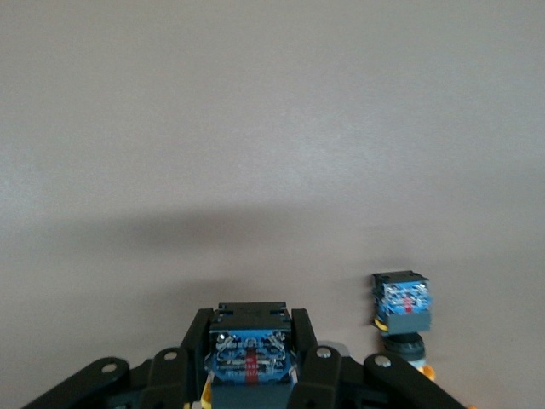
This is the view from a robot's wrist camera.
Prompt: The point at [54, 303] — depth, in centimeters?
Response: It's 26 cm away.

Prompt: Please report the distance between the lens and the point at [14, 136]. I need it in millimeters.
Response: About 248 mm.

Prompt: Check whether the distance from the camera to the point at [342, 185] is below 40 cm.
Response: Yes

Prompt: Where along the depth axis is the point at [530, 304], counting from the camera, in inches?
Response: Close to 10 in.

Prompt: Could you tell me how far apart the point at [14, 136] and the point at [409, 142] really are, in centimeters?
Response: About 30 cm apart.

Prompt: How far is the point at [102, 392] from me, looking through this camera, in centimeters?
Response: The point at [102, 392] sits about 10 cm away.

